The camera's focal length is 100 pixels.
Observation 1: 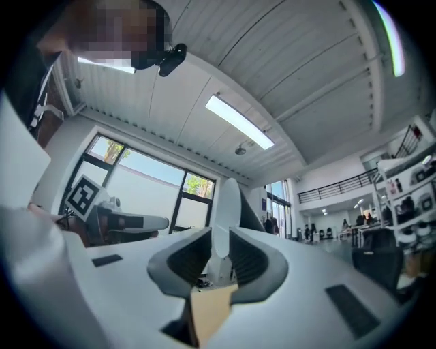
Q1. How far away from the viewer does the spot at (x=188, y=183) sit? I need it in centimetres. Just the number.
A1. 261

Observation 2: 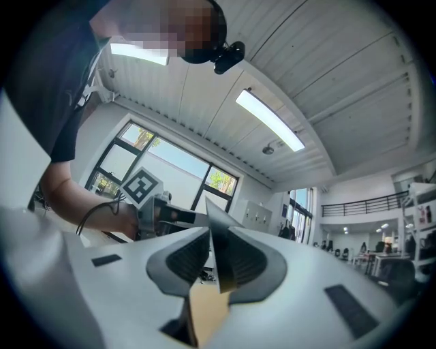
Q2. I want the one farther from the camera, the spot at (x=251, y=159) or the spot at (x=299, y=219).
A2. spot at (x=299, y=219)

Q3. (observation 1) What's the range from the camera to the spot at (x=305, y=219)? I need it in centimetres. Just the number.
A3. 495

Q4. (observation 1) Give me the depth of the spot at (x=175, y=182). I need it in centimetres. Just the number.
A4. 243

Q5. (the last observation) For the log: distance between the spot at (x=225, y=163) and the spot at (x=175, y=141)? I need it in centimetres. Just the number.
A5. 136

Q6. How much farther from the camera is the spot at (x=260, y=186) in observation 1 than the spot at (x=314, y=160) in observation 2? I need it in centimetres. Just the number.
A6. 137

